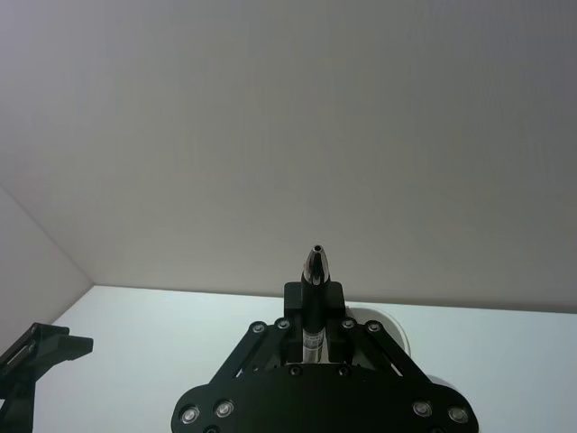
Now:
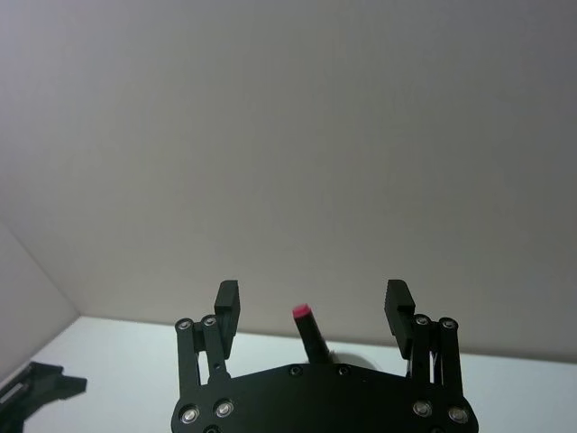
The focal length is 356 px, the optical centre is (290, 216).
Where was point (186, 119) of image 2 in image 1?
[182, 71]
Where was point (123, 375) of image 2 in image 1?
[134, 339]
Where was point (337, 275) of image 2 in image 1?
[346, 234]
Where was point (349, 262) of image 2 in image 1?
[358, 221]
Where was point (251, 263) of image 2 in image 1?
[257, 225]
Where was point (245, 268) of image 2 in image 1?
[251, 230]
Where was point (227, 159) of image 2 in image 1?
[228, 113]
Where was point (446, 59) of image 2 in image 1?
out of view
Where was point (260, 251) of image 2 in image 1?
[265, 211]
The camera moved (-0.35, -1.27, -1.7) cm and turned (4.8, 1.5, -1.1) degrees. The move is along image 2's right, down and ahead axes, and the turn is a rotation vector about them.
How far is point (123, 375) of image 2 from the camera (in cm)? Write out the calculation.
Match in image 1: (134, 339)
Lens distortion: small
Without the rotation = (134, 339) rotated by (-4.8, -1.5, 1.1) degrees = (115, 372)
Shift in x = 115 - 123 = -8 px, too small to triangulate
Depth ~ 56.4 cm
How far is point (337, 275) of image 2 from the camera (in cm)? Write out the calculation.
Match in image 1: (346, 234)
Lens distortion: small
Without the rotation = (346, 234) rotated by (-4.8, -1.5, 1.1) degrees = (336, 265)
Shift in y = 265 - 275 = -10 px
Pixels from centre = 265 - 216 = 49 px
Depth = (focal length * move down - pixels from centre * move ahead) / shift = (356 * (-1.27) - 49 * (-1.7)) / (-10) = (-452.12 - (-83.3)) / (-10) = -368.82 / (-10) = 36.9 cm
